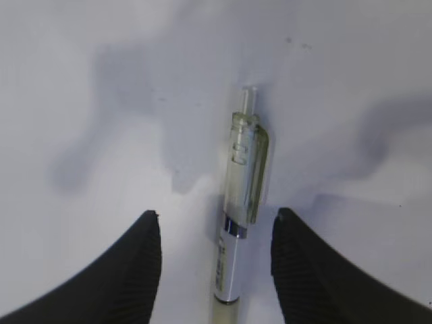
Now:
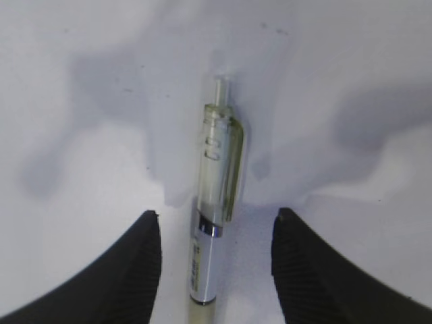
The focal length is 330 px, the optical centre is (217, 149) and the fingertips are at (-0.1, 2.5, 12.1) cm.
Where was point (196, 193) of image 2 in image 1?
[222, 196]
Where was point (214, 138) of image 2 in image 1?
[242, 144]
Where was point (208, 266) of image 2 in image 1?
[233, 267]
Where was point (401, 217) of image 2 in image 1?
[418, 221]
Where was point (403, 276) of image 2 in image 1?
[419, 279]
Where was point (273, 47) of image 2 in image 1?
[297, 60]
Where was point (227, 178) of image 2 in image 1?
[252, 182]
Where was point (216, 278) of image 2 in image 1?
[240, 278]
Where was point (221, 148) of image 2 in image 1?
[247, 153]
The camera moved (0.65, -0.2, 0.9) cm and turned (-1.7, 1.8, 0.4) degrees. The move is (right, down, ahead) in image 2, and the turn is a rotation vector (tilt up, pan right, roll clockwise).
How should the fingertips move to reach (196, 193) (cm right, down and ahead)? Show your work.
Same point in image 1: (222, 196)
Lens distortion: small
Corrected for the turn = (222, 196) rotated by (1.7, -1.8, -0.4) degrees = (212, 186)
Shift in x = 212 - 196 = 16 px
Pixels from centre = 212 - 217 = -5 px
Depth = (focal length × move right - pixels from centre × move ahead) / shift = (330 × 0.65 - (-5) × 0.9) / 16 = (214.5 - (-4.5)) / 16 = 219 / 16 = 13.7 cm
Right of the camera = (x - centre x) × depth / focal length = (196 - 217) × 13.7 / 330 = -0.9 cm
Down from the camera = (y - centre y) × depth / focal length = (193 - 149) × 13.7 / 330 = 1.8 cm
From the fingertips = (right, down, depth) - fingertips = (-0.9, 1.8, 13.7) - (-0.1, 2.5, 12.1) = (-0.8, -0.7, 1.6) cm
Between the fingers? no
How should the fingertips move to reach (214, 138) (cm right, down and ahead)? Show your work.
Same point in image 1: (242, 144)
Lens distortion: small, but there's too little parallax to triangulate reliably
Depth by eye ≈ 12.3 cm
Right of the camera = (x - centre x) × depth / focal length = (214 - 217) × 12.3 / 330 = -0.1 cm
Down from the camera = (y - centre y) × depth / focal length = (138 - 149) × 12.3 / 330 = -0.4 cm
From the fingertips = (right, down, depth) - fingertips = (-0.1, -0.4, 12.3) - (-0.1, 2.5, 12.1) = (0.0, -2.9, 0.2) cm
Between the fingers? no
